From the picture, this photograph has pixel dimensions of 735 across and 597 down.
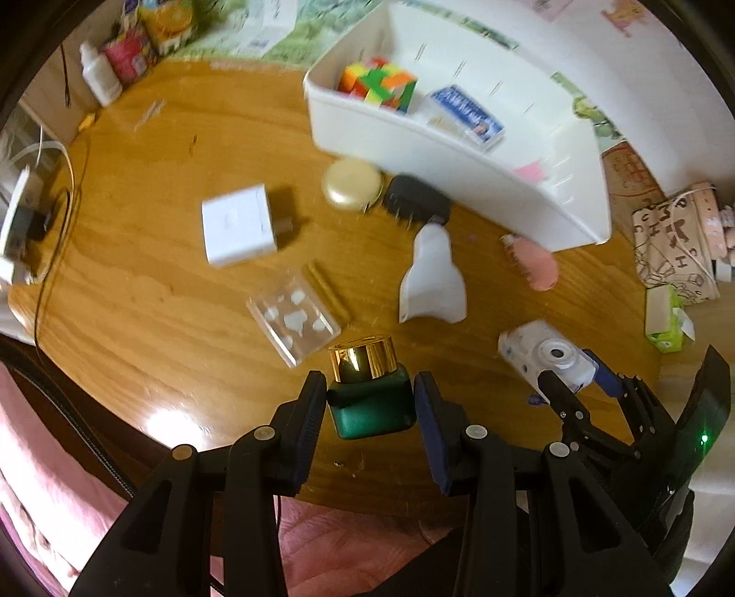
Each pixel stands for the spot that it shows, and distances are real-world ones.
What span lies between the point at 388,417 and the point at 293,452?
56mm

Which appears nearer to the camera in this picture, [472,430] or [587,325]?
[472,430]

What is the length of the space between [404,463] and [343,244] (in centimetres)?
20.6

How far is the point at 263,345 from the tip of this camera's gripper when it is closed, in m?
0.123

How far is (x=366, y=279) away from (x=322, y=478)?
182 mm

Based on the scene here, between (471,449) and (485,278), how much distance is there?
0.737 feet

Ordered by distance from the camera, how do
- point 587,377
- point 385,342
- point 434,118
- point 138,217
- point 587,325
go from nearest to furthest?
point 385,342 → point 587,377 → point 138,217 → point 434,118 → point 587,325

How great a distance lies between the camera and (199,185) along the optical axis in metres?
0.221

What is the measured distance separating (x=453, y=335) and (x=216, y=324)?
0.688 ft

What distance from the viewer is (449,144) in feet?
0.586

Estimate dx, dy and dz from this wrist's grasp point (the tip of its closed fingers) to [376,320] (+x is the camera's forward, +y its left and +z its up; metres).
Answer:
(0.109, -0.007, 0.023)

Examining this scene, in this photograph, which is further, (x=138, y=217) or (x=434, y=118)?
(x=434, y=118)

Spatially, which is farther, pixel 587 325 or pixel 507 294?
pixel 587 325

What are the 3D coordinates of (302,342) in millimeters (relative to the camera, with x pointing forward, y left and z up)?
(225, 53, -29)

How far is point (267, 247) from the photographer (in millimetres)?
208

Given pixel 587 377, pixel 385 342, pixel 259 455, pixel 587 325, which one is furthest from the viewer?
pixel 587 325

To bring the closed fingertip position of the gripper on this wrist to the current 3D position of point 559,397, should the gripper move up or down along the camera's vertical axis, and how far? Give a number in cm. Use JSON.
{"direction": "down", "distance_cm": 3.1}

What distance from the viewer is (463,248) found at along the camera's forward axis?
263 millimetres

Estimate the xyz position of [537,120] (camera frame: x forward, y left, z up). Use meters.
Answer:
(0.302, -0.258, 0.286)

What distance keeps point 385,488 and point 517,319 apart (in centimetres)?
21.4

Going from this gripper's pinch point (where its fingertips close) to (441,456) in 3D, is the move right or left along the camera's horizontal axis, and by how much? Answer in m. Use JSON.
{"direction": "right", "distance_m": 0.021}

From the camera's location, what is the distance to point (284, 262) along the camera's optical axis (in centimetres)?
22.9

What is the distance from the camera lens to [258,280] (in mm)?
224

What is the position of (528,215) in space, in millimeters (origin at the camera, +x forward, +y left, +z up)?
(225, -151, 86)

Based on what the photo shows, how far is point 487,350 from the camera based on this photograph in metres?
0.257

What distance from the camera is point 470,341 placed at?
0.254 m

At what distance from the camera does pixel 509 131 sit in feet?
0.979
